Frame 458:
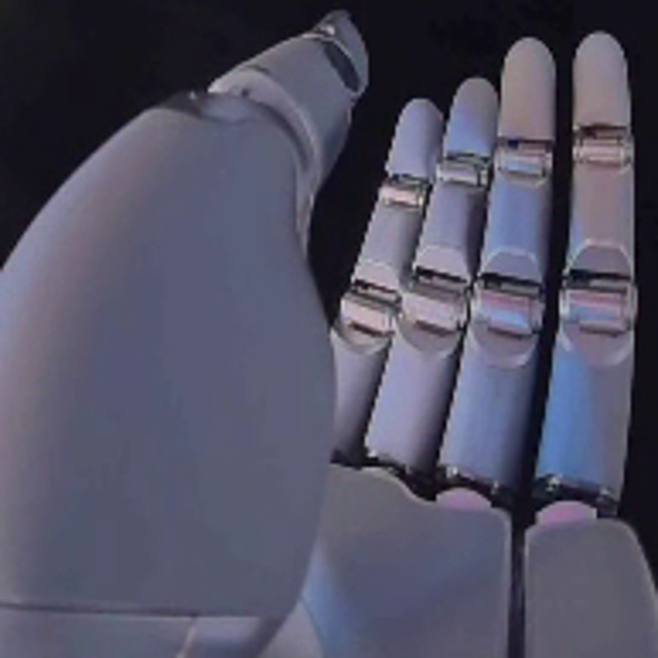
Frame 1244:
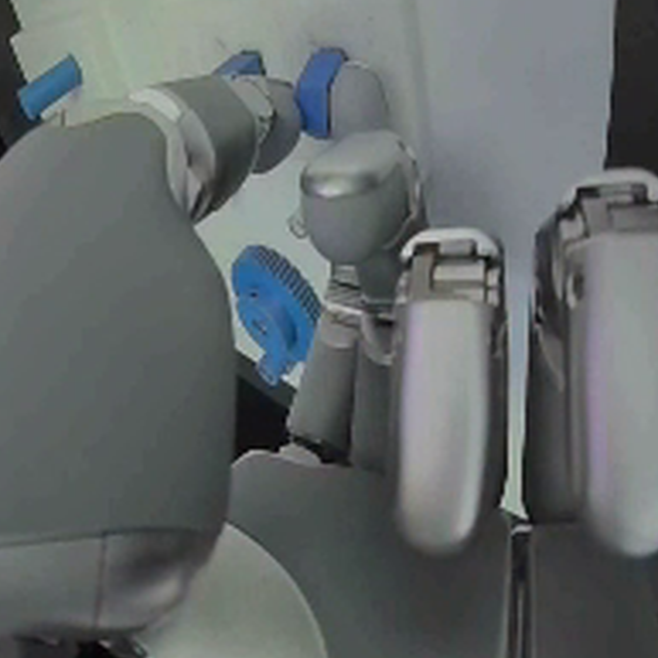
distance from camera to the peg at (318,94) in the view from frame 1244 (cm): 12.7
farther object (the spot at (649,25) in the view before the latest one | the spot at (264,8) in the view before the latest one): spot at (264,8) in the view before the latest one
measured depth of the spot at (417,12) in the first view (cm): 58.9
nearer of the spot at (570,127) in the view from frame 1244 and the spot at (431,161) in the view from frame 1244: spot at (570,127) in the view from frame 1244
